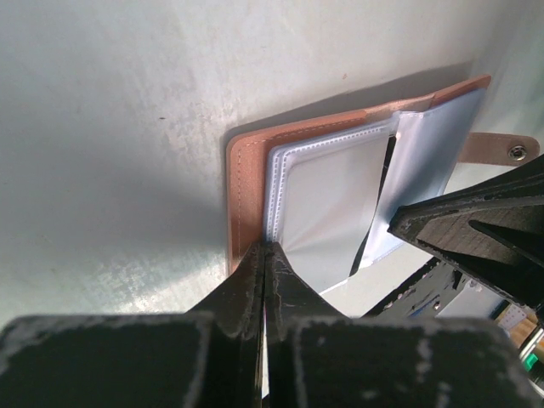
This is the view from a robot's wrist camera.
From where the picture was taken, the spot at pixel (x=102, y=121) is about 9.0 centimeters away.
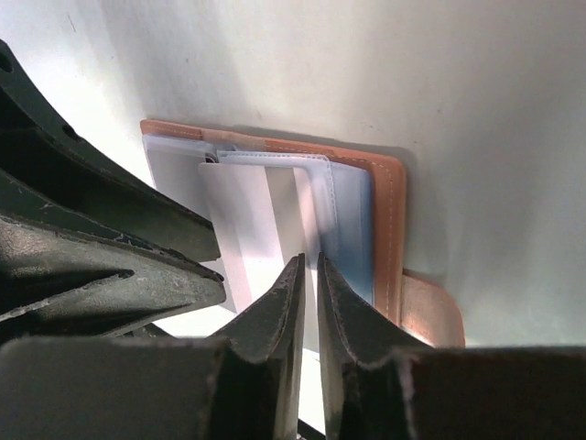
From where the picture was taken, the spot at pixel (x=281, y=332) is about 8.0 centimeters away.
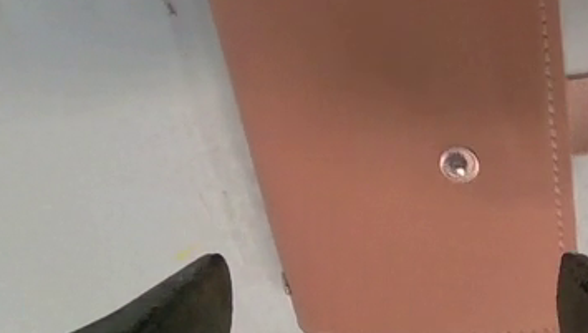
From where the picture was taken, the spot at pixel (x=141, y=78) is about 18.7 centimeters away.
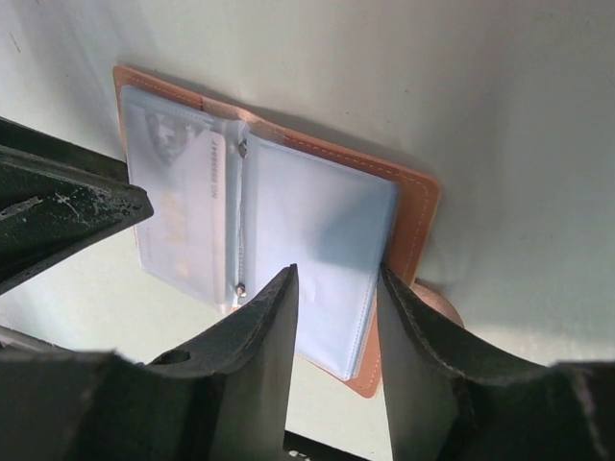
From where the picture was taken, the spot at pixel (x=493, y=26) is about 10.4 centimeters away.
